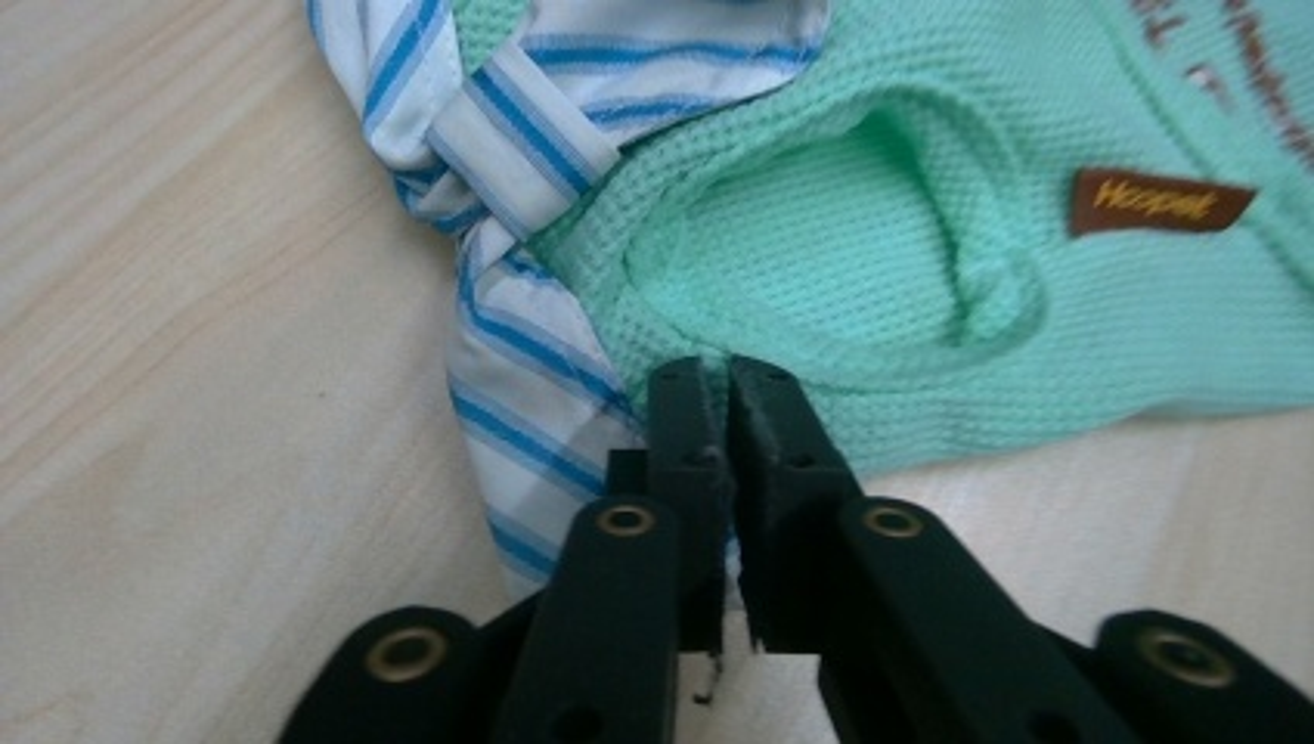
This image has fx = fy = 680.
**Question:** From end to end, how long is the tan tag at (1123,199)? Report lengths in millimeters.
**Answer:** 36 millimeters

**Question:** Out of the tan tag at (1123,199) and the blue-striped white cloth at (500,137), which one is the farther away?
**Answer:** The tan tag

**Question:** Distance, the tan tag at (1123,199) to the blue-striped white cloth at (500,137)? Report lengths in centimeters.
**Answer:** 11.9 centimeters

